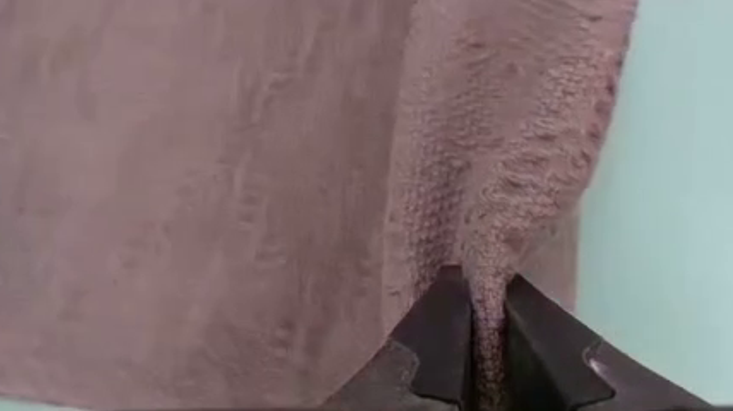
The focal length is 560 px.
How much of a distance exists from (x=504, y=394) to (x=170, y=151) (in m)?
0.154

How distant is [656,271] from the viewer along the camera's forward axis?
0.660ft

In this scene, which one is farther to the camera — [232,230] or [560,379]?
[232,230]

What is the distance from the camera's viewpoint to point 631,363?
65 mm

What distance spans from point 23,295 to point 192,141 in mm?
72

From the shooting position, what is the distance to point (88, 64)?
0.683 feet

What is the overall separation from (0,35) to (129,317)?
0.368 ft

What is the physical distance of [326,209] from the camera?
0.636 feet

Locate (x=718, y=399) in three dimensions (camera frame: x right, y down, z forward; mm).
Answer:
(127, 71, 187)

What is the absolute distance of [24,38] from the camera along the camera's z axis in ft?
0.686

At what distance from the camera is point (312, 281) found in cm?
18.7

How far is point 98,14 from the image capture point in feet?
0.698

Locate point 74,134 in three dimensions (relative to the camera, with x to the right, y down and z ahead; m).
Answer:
(-0.100, -0.025, 0.202)

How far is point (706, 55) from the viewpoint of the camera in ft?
0.744

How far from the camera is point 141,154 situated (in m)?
0.201

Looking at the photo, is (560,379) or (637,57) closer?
(560,379)

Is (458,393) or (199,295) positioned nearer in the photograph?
(458,393)

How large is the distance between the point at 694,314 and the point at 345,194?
138mm

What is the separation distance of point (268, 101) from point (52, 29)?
8.2 cm

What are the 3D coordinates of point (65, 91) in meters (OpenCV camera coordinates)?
(-0.105, -0.040, 0.206)

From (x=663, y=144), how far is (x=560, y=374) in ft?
0.616
